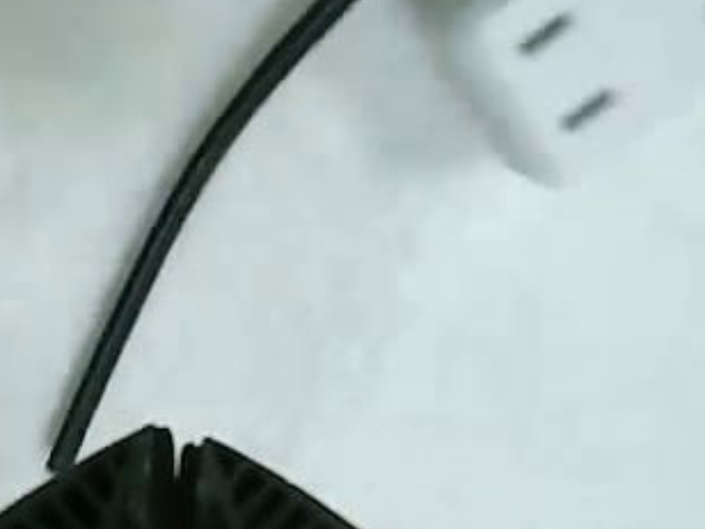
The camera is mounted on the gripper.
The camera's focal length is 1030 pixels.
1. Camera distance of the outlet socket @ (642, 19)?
Approx. 0.135 metres.
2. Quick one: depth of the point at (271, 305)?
Approx. 0.177 metres.
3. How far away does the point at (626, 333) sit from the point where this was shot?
Approx. 0.183 metres.
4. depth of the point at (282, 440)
Approx. 0.189 metres.
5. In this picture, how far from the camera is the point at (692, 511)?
Approx. 0.200 metres.
